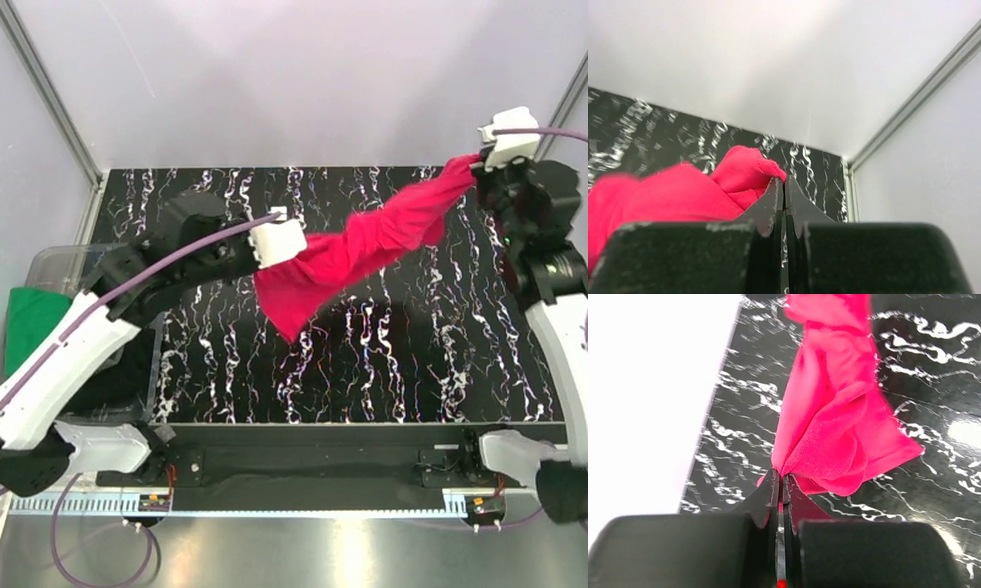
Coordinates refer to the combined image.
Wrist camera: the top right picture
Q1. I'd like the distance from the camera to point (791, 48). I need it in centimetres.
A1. 50.1cm

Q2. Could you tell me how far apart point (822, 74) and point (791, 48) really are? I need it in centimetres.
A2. 9.1cm

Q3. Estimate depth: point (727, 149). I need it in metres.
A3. 0.644m

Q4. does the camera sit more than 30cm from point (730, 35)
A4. yes

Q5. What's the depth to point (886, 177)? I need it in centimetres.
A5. 61.2cm

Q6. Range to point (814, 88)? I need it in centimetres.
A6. 57.4cm

